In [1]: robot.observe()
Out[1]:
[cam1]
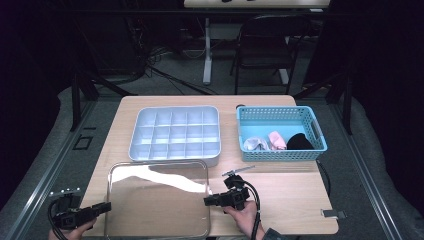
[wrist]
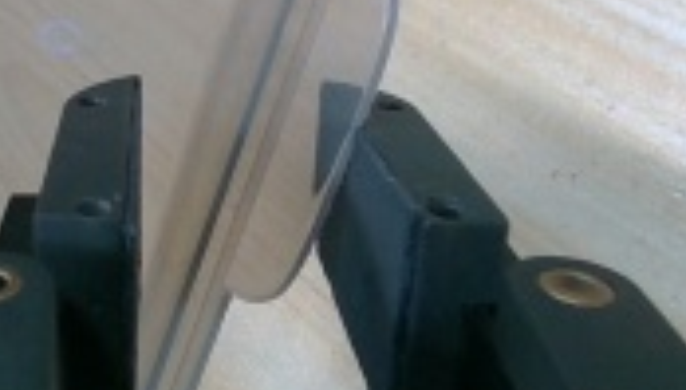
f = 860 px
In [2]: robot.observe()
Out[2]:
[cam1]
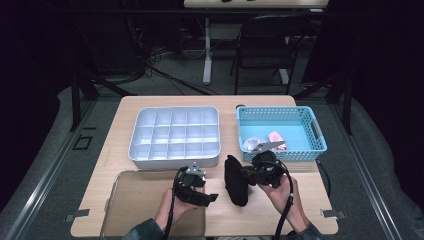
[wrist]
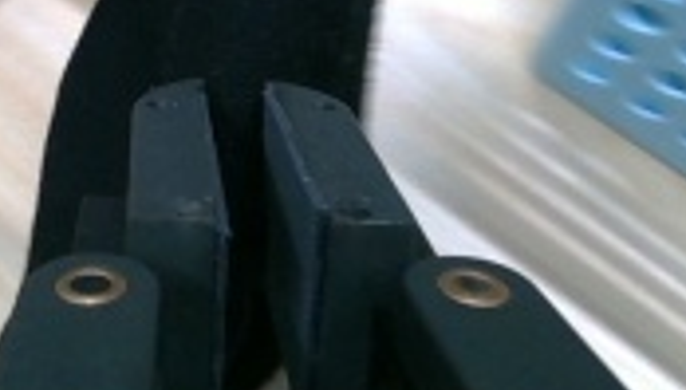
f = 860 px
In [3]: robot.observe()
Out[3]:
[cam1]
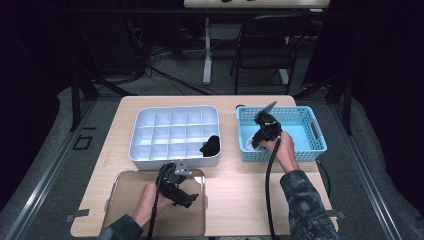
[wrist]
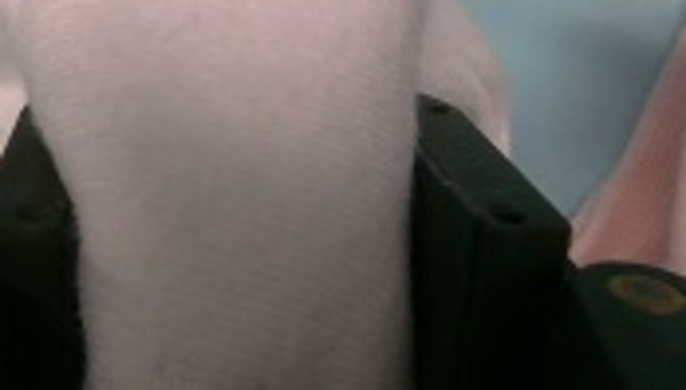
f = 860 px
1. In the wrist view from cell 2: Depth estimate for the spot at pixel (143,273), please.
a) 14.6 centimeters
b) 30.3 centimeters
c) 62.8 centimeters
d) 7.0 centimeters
d
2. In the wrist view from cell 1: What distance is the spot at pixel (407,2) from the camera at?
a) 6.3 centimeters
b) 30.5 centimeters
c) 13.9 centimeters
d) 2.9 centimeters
c
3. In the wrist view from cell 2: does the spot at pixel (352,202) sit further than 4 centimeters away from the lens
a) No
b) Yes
b
